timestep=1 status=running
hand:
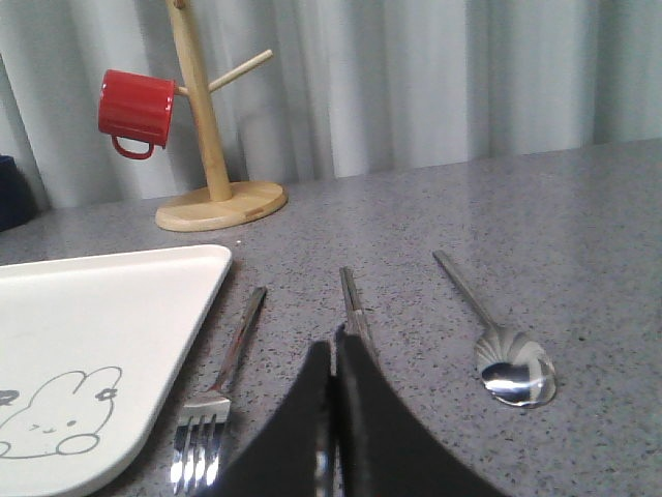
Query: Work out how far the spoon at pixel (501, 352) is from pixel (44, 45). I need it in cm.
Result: approx. 64.1 cm
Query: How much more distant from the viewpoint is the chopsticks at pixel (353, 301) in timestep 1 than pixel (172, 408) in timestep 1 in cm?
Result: approx. 7.8 cm
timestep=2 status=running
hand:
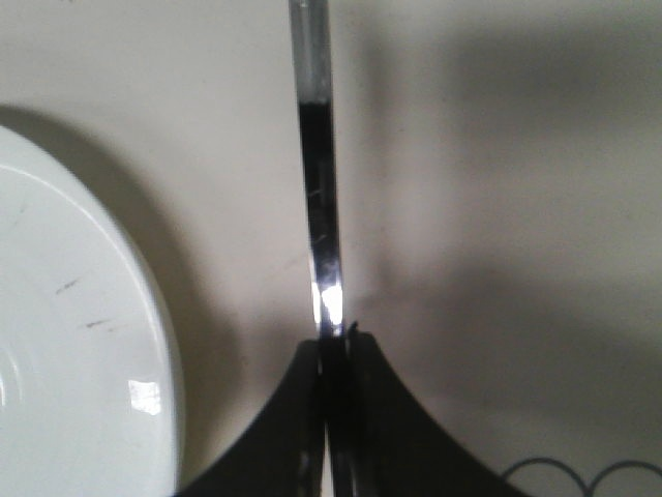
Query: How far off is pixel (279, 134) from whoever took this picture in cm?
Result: approx. 15.0 cm
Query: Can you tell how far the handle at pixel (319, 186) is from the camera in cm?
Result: approx. 9.4 cm
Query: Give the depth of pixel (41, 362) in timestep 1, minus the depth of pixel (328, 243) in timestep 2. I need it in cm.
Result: 22.8 cm
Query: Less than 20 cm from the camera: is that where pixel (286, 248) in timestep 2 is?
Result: yes
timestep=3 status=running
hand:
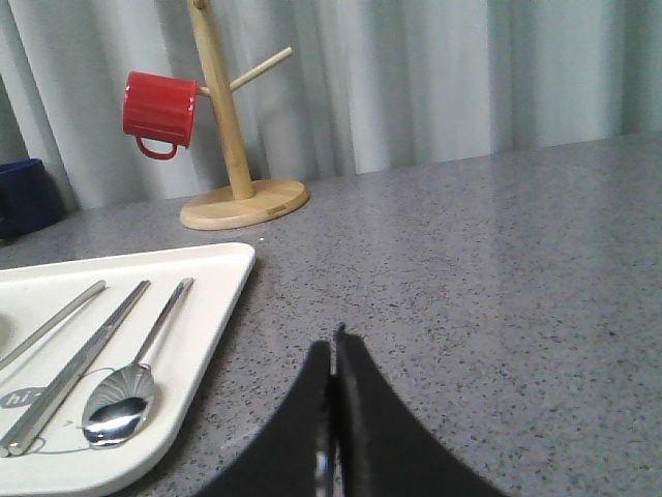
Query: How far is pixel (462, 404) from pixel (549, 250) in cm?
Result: approx. 18.1 cm
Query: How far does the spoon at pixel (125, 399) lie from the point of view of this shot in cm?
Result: approx. 27.0 cm
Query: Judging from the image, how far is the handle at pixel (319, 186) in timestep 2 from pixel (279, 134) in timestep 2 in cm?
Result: approx. 6.1 cm
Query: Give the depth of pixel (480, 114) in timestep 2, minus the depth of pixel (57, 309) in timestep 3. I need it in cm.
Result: -26.8 cm
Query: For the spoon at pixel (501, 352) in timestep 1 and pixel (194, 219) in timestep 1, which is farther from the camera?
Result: pixel (194, 219) in timestep 1
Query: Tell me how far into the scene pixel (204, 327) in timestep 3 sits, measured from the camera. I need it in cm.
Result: approx. 34.7 cm
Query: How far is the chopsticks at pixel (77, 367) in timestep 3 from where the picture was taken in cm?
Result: approx. 31.7 cm
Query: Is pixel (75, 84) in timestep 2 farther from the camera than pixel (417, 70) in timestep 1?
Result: no
